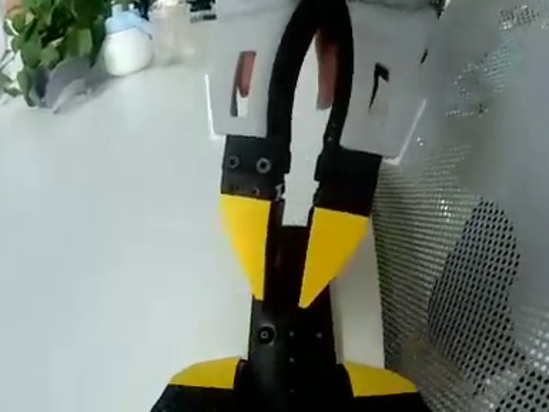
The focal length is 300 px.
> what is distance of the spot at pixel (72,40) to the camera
~40.8 cm.
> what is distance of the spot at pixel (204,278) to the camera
~16.4 cm.
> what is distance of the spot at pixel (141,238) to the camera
~18.9 cm.
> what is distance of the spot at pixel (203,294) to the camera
~15.7 cm.
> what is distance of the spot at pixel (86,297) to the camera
~15.3 cm.
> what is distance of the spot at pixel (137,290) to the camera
~15.9 cm.
